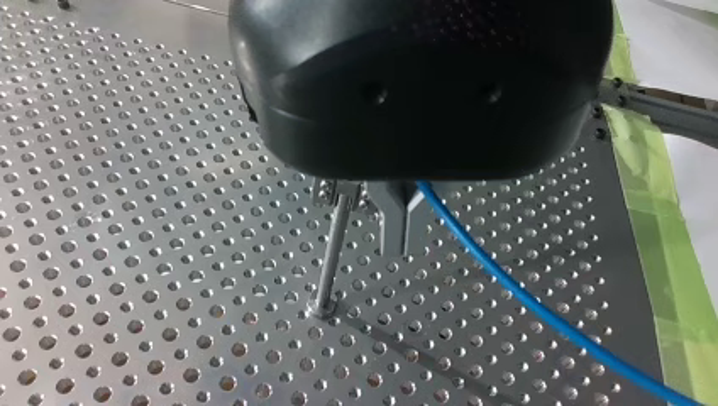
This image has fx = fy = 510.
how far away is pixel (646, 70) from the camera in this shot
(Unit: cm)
55.8 centimetres
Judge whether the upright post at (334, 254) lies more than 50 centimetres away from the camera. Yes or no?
no
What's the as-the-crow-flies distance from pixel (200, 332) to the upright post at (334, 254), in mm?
96 millimetres
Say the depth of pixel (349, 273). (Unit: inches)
13.4 inches
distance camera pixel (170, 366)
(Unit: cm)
28.5 centimetres
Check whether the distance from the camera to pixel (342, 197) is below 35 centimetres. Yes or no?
yes
